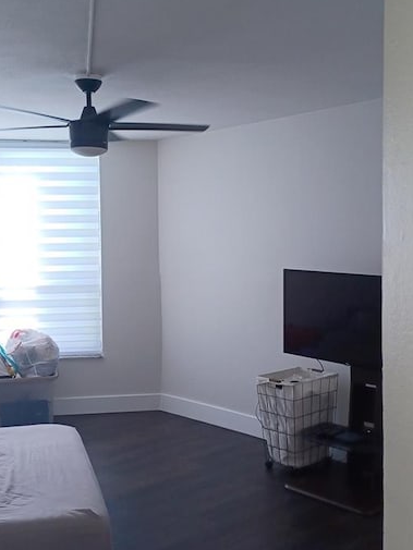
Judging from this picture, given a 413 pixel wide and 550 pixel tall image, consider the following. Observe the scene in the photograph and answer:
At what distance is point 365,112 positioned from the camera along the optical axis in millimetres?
4391

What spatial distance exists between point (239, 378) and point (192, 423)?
65 centimetres

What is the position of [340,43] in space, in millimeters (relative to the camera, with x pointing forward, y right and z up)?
(2929, 615, 1073)

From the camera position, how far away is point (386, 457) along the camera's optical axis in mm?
780

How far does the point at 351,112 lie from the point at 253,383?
2.29m

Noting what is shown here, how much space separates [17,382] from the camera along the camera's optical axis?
5066 millimetres

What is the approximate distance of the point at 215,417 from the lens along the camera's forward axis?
556 cm

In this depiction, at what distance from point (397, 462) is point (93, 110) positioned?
277 centimetres

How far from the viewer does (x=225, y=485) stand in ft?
14.0

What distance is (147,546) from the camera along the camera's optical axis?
3.41 metres

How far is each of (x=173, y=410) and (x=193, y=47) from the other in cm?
382

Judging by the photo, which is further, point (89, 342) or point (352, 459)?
point (89, 342)

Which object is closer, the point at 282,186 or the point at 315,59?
the point at 315,59

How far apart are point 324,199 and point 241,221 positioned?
83 cm

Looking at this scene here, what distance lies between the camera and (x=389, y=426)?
0.76 m

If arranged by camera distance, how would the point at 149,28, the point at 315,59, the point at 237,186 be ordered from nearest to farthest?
the point at 149,28
the point at 315,59
the point at 237,186

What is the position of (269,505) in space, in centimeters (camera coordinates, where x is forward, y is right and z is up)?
(397, 39, -145)

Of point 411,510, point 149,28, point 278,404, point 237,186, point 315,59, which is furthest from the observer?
point 237,186

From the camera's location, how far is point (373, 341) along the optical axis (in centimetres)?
402

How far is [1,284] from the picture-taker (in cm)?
567

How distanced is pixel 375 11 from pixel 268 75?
3.43ft

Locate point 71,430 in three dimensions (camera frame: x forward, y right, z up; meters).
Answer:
(3.93, -0.86, -0.99)

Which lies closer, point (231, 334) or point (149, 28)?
point (149, 28)
